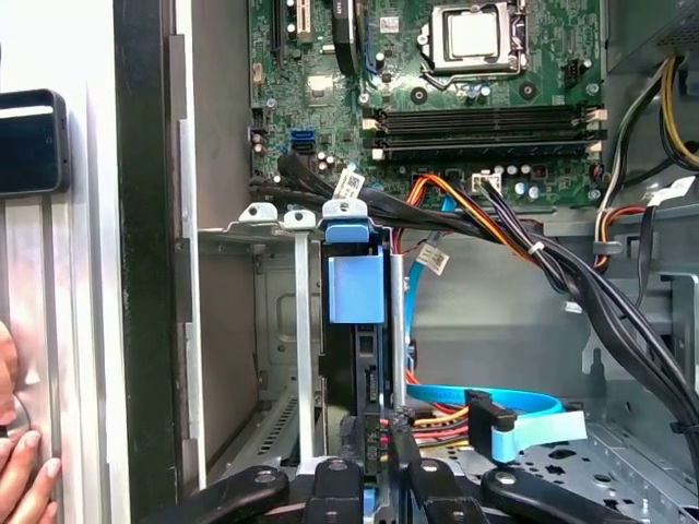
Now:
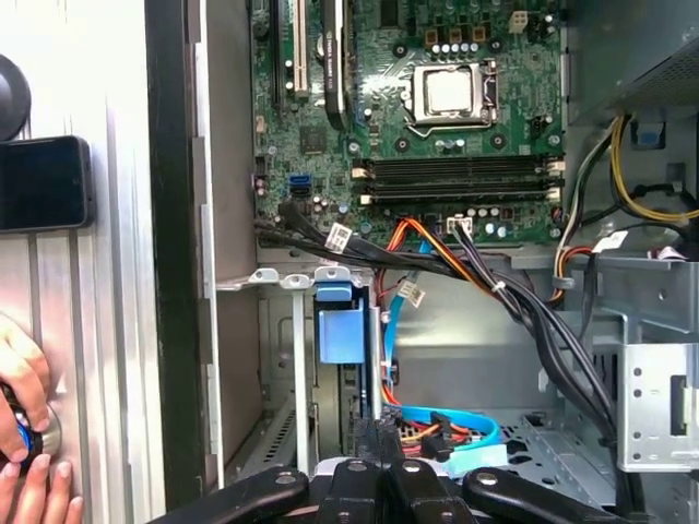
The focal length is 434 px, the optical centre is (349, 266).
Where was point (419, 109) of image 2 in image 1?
[439, 54]
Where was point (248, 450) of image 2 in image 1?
[240, 443]
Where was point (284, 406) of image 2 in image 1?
[284, 395]
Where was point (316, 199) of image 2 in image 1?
[321, 155]
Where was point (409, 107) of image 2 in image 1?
[426, 52]
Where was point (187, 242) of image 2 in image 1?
[160, 164]
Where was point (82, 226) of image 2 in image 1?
[56, 191]
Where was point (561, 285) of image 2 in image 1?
[606, 250]
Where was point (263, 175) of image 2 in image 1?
[261, 129]
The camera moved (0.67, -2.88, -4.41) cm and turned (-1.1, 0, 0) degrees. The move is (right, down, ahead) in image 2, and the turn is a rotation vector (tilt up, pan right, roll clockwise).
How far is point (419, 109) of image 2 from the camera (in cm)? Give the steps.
Match in image 1: (439, 54)
Lens distortion: small
Without the rotation = (439, 54) rotated by (1.1, 0, 0) degrees = (440, 44)
Parallax in y = 44 - 109 = -65 px
Pixels from centre = 44 - 266 = -222 px
Depth = (focal length * move down - pixels from centre * move ahead) / parallax = (434 * (-2.88) - (-222) * (-4.41)) / (-65) = (-1249.92 - 979.02) / (-65) = -2228.94 / (-65) = 34.3 cm
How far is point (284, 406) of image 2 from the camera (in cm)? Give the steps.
Match in image 1: (284, 395)
Lens distortion: small
Without the rotation = (284, 395) rotated by (1.1, 0, 0) degrees = (284, 386)
Parallax in y = 386 - 406 = -20 px
Pixels from centre = 386 - 266 = 120 px
Depth = (focal length * move down - pixels from centre * move ahead) / parallax = (434 * (-2.88) - 120 * (-4.41)) / (-20) = (-1249.92 - (-529.2)) / (-20) = -720.72 / (-20) = 36.0 cm
